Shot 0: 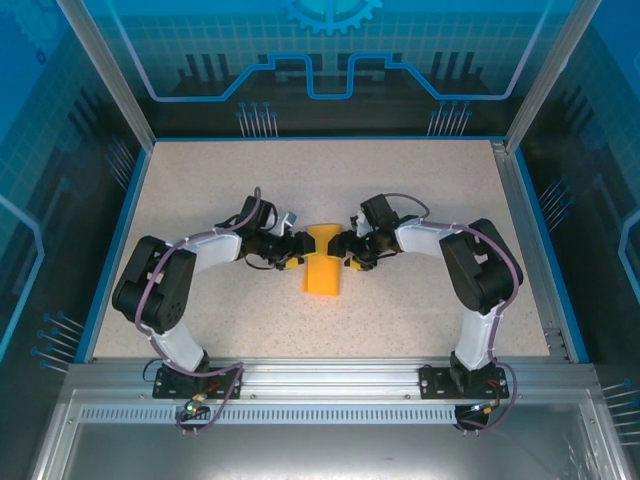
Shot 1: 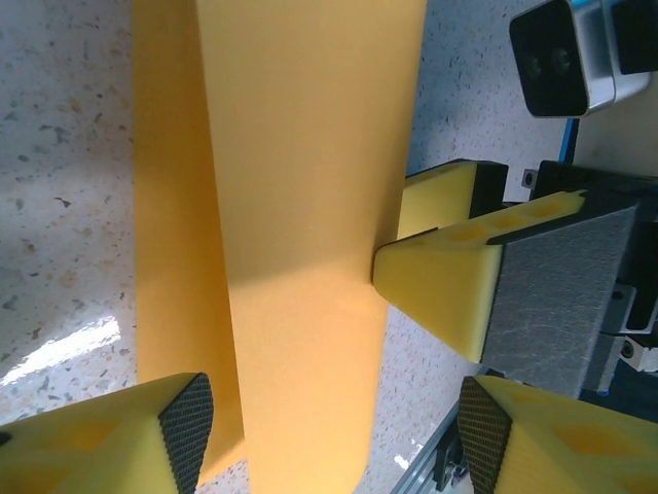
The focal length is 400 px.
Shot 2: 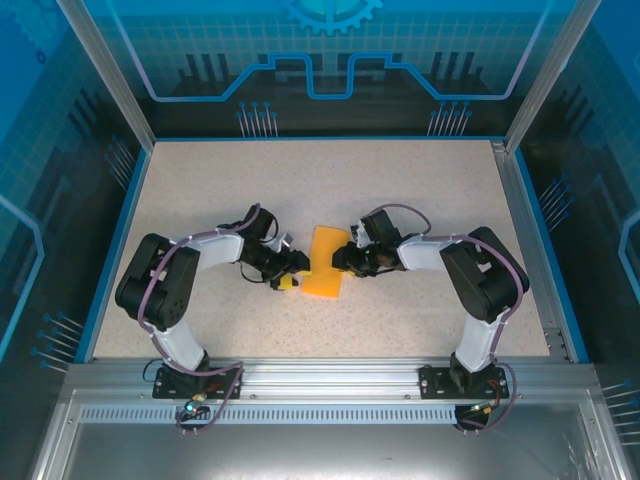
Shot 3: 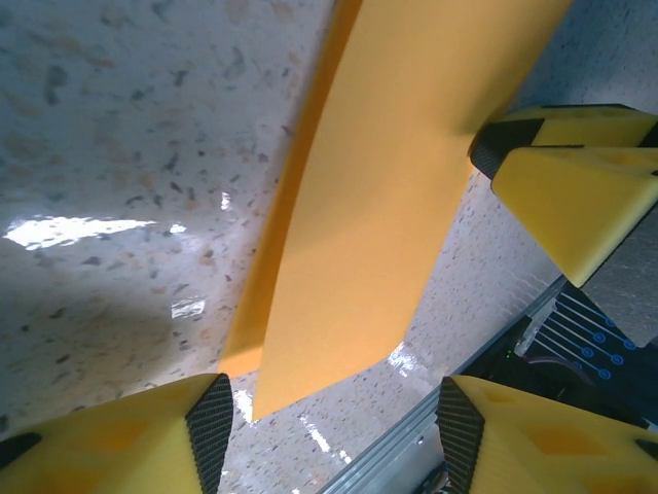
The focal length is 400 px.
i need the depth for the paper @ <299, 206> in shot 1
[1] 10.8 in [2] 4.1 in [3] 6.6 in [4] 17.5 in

2

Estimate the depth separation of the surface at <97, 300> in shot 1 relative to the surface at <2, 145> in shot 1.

0.9 in

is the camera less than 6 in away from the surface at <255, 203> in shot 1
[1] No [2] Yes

2

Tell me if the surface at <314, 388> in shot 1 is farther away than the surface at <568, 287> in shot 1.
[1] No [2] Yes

2

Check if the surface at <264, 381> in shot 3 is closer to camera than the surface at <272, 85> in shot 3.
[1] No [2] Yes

1

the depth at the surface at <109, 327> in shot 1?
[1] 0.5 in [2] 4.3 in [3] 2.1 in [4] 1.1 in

2

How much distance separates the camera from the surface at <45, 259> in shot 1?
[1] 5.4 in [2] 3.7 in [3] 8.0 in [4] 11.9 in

2

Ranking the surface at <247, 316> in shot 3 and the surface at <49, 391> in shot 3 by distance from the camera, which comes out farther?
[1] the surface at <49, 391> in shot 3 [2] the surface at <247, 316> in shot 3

2

